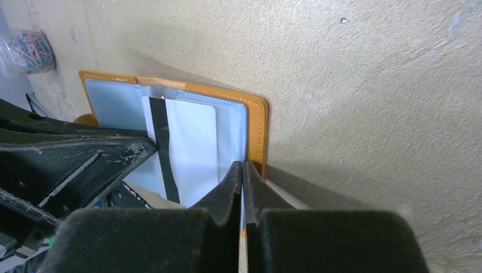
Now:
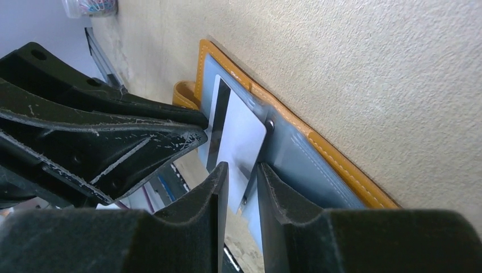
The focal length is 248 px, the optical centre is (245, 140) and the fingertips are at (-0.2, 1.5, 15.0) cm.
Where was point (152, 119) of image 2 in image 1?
[98, 135]
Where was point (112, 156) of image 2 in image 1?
[60, 177]
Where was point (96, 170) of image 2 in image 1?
[44, 192]
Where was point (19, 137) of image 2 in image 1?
out of view
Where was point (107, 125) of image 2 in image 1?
[50, 143]
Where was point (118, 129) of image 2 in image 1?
[62, 146]
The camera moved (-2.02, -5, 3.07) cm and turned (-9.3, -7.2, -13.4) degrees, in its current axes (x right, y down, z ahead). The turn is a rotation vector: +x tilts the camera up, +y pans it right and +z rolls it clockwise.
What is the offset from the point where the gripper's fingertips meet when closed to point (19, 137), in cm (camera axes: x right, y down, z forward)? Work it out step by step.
Same point in image 1: out of view, so can't triangulate
Depth ≈ 13.1 cm
Right of the camera ≈ -12.2 cm
Down from the camera ≈ -0.2 cm
From the fingertips = (right, down, depth) - fingertips = (-12.2, -0.2, 13.1) - (-0.2, 1.5, 15.0) = (-12.0, -1.7, -1.9) cm
Is that point where the fingertips would close? no
